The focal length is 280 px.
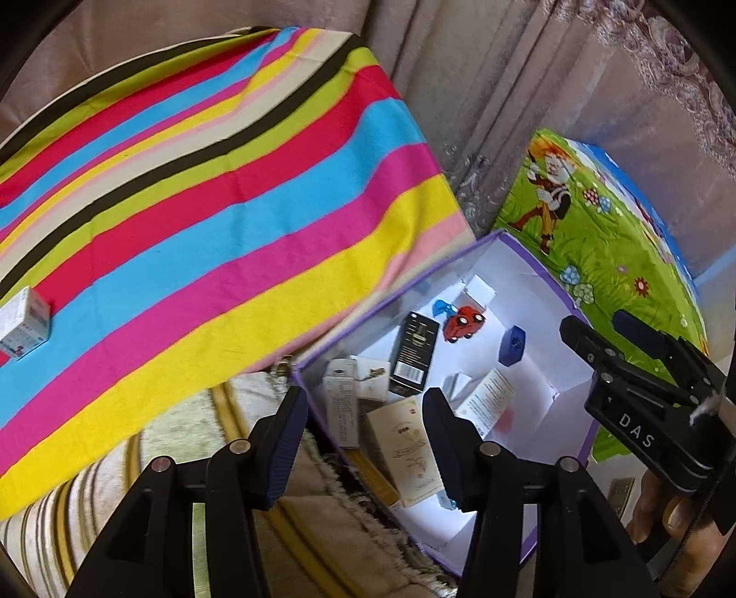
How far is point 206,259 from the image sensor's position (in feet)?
0.677

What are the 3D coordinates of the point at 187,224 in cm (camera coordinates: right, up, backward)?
(-16.5, 8.8, -21.9)

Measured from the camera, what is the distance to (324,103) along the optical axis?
0.890 feet

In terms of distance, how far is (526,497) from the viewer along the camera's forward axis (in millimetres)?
61

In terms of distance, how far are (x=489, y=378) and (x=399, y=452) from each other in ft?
0.357

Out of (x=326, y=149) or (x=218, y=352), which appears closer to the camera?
(x=218, y=352)

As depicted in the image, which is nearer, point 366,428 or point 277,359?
point 277,359

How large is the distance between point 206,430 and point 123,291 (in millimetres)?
155

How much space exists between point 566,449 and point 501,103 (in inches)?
35.61

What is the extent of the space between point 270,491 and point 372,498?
4.13 inches

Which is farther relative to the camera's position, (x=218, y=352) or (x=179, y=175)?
(x=179, y=175)

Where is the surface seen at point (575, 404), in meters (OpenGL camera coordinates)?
(0.274, -0.111, -0.278)

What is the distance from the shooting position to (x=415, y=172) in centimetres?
23.9

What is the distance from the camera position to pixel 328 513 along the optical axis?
4.30 inches

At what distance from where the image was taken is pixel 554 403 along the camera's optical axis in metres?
0.327

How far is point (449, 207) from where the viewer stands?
0.905ft

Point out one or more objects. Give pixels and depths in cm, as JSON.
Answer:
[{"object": "striped cloth", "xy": [207, 183], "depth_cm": 24.8}, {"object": "patterned rug", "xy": [165, 433], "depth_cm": 11.6}]

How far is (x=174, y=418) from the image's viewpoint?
0.418ft
